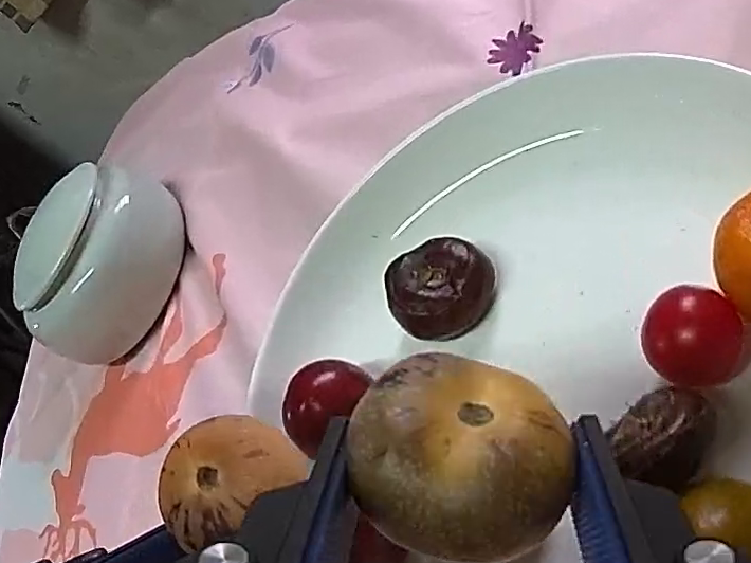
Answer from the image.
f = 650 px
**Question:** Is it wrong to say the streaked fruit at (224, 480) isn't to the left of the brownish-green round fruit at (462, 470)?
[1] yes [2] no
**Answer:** [1] yes

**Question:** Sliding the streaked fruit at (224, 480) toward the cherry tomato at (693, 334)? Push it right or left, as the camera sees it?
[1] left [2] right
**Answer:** [2] right

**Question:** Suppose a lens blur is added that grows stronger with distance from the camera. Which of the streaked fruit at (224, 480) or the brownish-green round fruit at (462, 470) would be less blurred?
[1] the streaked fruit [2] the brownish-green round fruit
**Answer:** [2] the brownish-green round fruit

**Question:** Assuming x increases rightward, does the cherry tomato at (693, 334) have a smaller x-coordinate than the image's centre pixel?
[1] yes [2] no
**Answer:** [2] no

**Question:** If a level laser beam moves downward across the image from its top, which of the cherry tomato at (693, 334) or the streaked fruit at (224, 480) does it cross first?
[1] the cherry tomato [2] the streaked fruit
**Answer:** [1] the cherry tomato

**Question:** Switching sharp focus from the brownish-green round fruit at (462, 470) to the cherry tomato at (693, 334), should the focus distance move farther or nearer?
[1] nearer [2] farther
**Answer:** [2] farther

